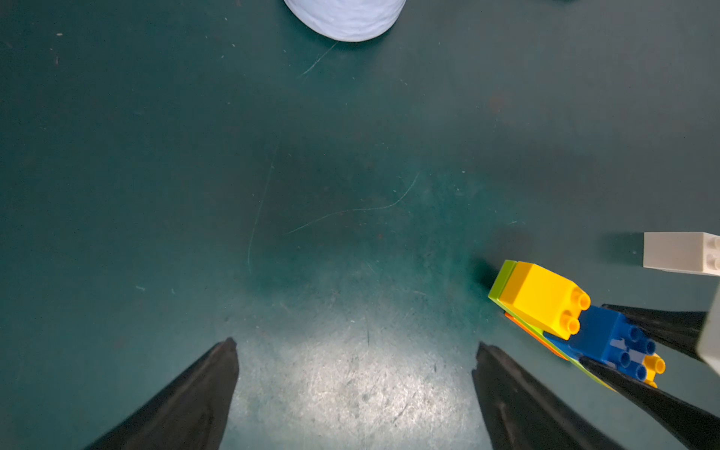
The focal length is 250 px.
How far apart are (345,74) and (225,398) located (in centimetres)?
19.4

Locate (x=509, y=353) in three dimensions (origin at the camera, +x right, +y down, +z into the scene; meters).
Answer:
(0.123, 0.102, 0.203)

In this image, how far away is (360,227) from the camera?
0.185 metres

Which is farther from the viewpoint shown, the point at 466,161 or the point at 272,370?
the point at 466,161

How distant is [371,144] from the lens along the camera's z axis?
0.191 m

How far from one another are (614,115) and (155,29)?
0.392m

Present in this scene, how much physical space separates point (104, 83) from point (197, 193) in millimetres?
84

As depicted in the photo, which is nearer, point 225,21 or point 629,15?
point 225,21

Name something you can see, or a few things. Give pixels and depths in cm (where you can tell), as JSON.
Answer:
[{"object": "light blue mug", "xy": [345, 20], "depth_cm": 16.9}, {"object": "white brick", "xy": [679, 252]}]

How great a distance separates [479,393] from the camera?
0.097 meters

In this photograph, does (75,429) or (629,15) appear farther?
(629,15)

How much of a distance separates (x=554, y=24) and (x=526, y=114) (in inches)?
3.65

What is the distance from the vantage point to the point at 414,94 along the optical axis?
20.2cm

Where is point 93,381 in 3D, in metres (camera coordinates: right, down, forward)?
(-0.154, 0.089, 0.147)

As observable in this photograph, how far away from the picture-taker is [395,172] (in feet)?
0.636

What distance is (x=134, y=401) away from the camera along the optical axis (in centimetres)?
15.0

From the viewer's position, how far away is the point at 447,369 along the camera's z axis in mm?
191

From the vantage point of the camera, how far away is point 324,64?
7.39 inches
